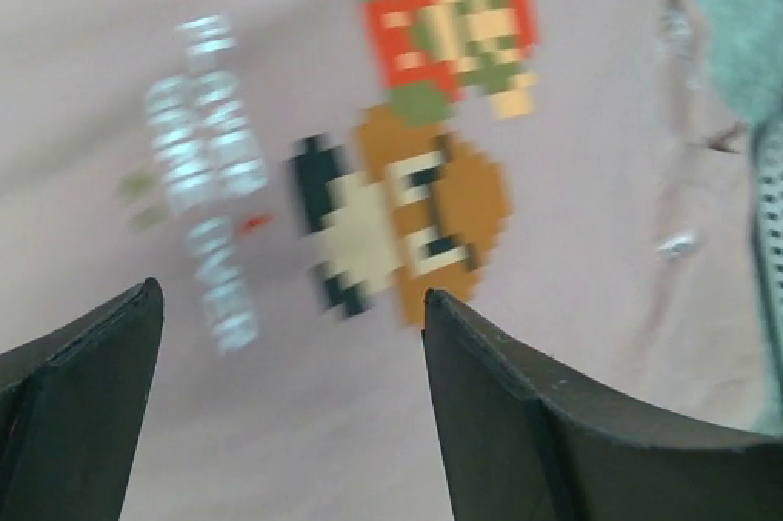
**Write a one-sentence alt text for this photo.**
A blurry close-up of pale fabric with a blocky pixel-art print, seen between two dark gripper fingers.

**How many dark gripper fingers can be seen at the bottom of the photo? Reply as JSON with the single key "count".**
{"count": 2}

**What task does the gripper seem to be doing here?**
It seems to be handling or getting ready to pick up a piece of printed fabric, probably a garment.

**Would the hand remain short of the chest graphic located at 417,185 following a 200 mm forward move along its axis? (Y/N)**
N.

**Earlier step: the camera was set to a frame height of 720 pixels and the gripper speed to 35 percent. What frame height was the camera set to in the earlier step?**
The camera was set to a frame height of 720 pixels.

